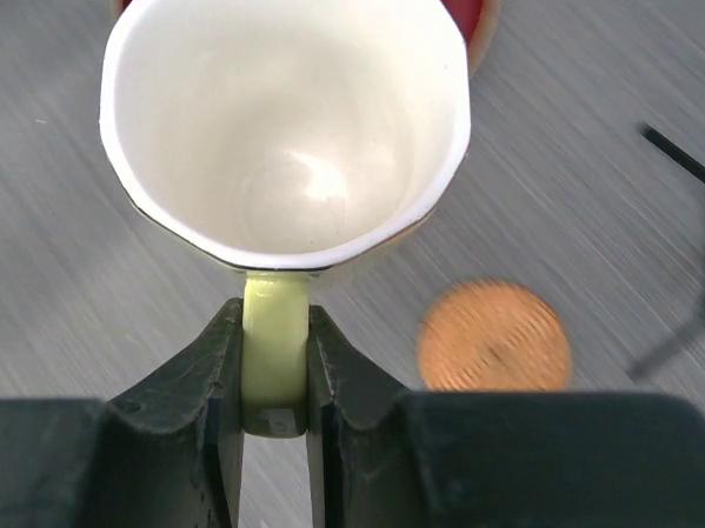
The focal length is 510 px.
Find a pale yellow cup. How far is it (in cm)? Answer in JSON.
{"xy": [286, 72], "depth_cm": 14.6}
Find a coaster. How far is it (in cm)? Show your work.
Position in the image: (494, 346)
Edge pixels: (421, 336), (564, 336)
Size in the image = 564 - 421 = 143 px
True size ~ 10.3 cm
Distance = focal length * true size / size in the image = 510 * 10.3 / 143 = 36.7 cm
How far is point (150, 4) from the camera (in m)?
0.113
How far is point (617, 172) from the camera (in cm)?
38.4
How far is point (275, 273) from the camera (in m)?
0.115
